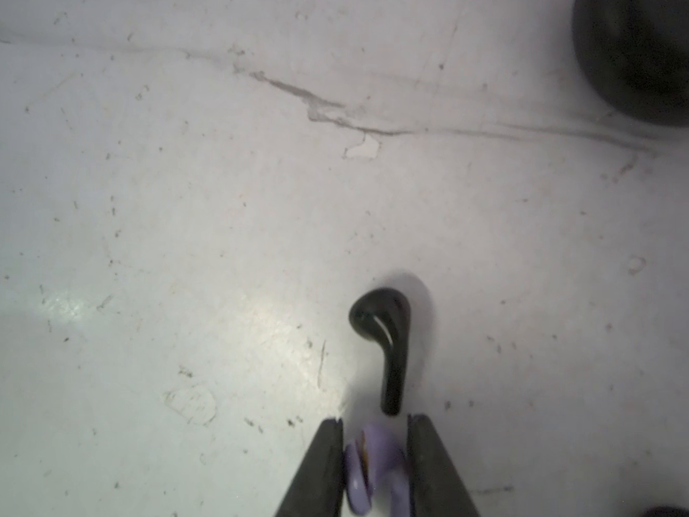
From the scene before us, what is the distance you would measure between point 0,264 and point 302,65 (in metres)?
0.135

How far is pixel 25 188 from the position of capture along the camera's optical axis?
0.138 metres

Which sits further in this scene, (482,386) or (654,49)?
(482,386)

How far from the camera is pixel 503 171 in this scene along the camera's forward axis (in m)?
0.090

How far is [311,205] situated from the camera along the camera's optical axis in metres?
0.106

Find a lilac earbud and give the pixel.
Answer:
(377, 472)

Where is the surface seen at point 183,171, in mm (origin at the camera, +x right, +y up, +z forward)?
(-52, 27, 118)

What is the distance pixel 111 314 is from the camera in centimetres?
12.8

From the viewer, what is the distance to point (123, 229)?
0.413 ft

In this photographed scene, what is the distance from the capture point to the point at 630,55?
0.216ft

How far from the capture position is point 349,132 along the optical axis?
3.99 inches

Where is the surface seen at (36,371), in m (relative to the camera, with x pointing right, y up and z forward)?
(-0.111, -0.038, 0.139)

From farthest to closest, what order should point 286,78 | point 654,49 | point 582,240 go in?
1. point 286,78
2. point 582,240
3. point 654,49

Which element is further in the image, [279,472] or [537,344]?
[279,472]

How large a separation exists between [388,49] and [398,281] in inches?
2.48

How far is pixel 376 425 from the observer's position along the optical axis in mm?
101

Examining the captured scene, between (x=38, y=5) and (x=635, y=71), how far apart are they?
0.196 meters

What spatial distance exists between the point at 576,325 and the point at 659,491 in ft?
0.136
